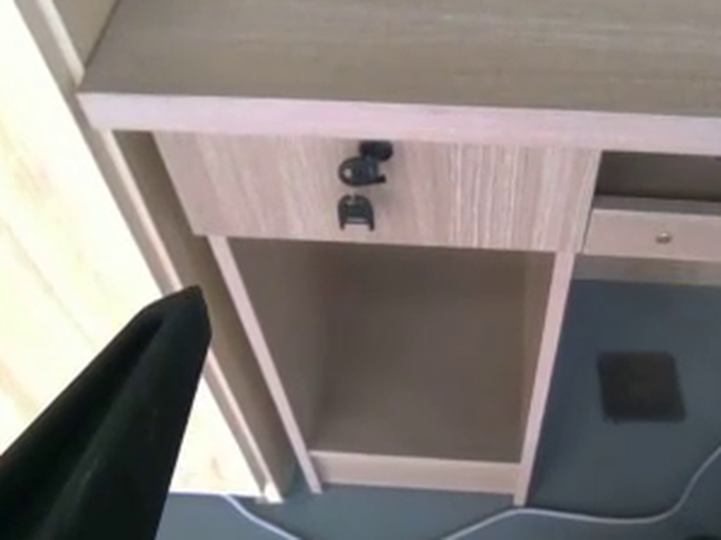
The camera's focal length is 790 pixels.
Q: Tell me the distance from the camera to the point at (83,172).
A: 55.0 cm.
Q: Which one is less deep in the scene, the point at (440,141) or the point at (290,206)?
A: The point at (440,141).
Q: depth of the point at (678,295)
A: 119.3 cm.
Q: Do you think the point at (623,396) or the point at (203,206) is closer to the camera?
A: The point at (203,206).
